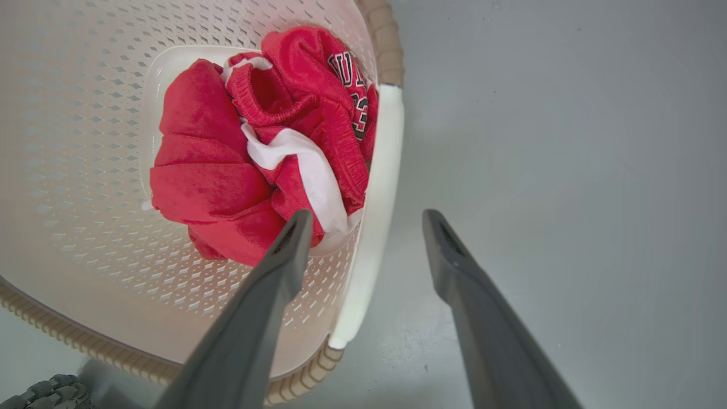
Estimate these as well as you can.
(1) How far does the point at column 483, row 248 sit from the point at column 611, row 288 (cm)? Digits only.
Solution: 12.7
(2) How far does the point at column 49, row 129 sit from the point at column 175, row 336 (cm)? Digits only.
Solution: 23.2
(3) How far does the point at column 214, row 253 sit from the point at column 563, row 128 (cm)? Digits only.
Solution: 33.9
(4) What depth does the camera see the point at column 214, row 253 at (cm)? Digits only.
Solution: 25.7
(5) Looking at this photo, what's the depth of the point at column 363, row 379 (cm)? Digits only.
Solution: 33.4
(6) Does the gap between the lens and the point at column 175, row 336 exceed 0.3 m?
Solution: No
